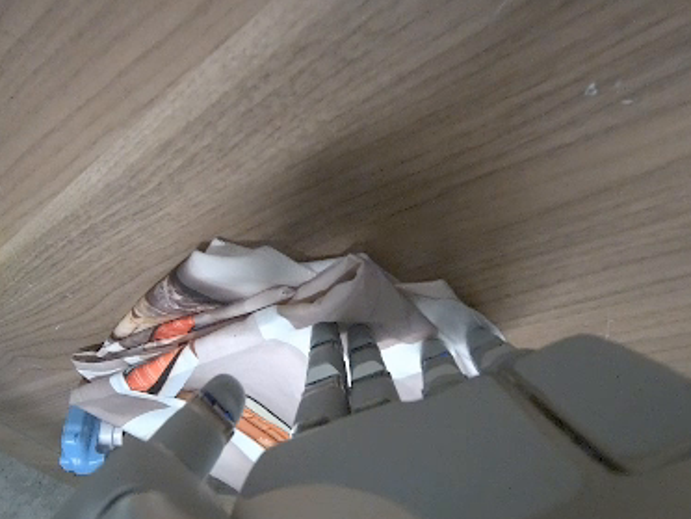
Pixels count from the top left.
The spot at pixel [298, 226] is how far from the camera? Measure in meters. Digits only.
0.192
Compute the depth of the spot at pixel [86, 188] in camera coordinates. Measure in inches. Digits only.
8.1
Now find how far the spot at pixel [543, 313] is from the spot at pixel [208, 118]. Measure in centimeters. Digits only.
16.6
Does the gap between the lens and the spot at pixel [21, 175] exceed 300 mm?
no
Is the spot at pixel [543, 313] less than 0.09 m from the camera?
no
